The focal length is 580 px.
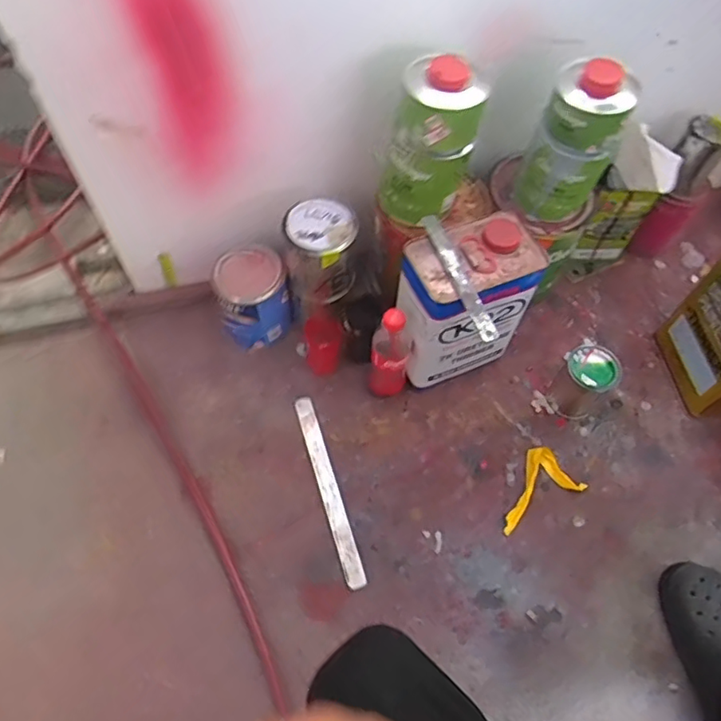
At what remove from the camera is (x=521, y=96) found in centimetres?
78.6

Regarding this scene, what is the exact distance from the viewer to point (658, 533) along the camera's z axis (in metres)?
0.83

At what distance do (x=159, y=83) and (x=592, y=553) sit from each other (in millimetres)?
834

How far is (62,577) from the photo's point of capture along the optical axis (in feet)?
2.55

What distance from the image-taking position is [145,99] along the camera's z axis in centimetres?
70.0

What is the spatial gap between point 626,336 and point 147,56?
0.84 meters

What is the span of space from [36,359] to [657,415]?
38.88 inches

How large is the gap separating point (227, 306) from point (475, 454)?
433 millimetres

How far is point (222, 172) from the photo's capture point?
0.82 metres

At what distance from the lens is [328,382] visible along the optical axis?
914 millimetres

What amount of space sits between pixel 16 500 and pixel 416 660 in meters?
0.63

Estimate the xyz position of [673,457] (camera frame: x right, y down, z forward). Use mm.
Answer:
(477, 148, 885)

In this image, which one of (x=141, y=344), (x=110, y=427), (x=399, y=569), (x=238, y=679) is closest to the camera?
(x=238, y=679)

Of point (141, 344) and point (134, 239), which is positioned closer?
point (134, 239)

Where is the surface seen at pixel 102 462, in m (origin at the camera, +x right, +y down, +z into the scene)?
(-0.378, 0.149, 0.851)

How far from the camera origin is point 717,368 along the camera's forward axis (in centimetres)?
84.3

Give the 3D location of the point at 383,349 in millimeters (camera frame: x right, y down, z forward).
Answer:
(32, -15, 816)

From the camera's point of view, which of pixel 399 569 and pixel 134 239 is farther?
pixel 134 239

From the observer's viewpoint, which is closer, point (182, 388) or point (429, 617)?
point (429, 617)

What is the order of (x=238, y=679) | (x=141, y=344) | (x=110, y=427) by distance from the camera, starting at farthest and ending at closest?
(x=141, y=344) → (x=110, y=427) → (x=238, y=679)

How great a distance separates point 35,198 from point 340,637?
36.89 inches

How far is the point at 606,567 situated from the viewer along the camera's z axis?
809 mm

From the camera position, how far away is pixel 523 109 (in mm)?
795
